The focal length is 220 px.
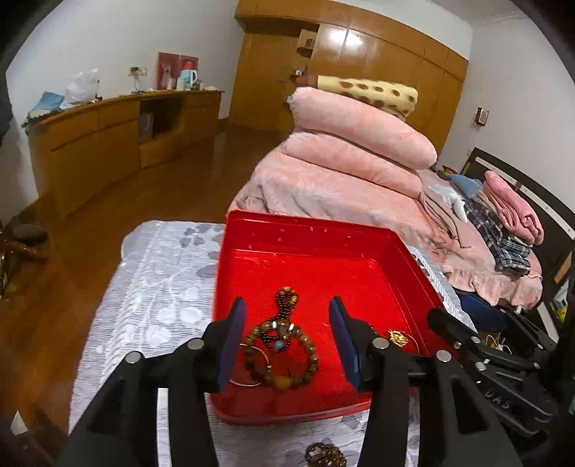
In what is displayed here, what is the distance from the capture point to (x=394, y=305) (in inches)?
11.27

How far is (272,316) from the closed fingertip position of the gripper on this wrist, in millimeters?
118

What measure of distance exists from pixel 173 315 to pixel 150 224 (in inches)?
7.08

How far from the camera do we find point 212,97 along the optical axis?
1.95m

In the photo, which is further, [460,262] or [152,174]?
[152,174]

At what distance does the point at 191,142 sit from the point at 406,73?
9.856ft

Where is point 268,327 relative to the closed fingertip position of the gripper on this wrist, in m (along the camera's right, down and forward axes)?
(-0.019, 0.047, 0.076)

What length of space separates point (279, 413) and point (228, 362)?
128 mm

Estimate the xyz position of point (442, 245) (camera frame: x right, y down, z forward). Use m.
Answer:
(0.602, 0.003, 0.707)

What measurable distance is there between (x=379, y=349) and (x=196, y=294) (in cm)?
21.7

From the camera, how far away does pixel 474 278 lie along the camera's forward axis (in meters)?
0.74

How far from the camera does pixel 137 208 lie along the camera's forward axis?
107.5cm

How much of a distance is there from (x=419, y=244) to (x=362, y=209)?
0.28 meters

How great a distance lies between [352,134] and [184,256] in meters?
0.75

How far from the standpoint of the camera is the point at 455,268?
0.74m

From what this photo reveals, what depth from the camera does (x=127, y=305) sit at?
0.19 metres

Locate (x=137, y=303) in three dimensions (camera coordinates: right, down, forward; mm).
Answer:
(-169, 66, 200)

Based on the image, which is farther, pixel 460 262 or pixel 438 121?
pixel 438 121

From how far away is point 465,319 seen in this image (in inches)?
11.12

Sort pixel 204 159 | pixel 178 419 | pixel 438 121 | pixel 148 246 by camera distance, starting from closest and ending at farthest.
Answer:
pixel 178 419, pixel 148 246, pixel 204 159, pixel 438 121

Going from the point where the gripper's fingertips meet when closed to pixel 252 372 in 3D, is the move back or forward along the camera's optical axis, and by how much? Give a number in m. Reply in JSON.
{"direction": "forward", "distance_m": 0.048}

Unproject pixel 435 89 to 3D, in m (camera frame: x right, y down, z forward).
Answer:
(2.149, -2.259, 2.072)

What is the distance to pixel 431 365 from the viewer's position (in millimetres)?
60

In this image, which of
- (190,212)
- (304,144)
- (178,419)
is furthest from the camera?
(190,212)

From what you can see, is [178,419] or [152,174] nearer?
[178,419]

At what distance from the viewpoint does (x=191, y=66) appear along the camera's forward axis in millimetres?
1752

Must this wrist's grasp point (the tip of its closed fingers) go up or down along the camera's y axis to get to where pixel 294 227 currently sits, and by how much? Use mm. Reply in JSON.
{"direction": "up", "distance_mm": 58}
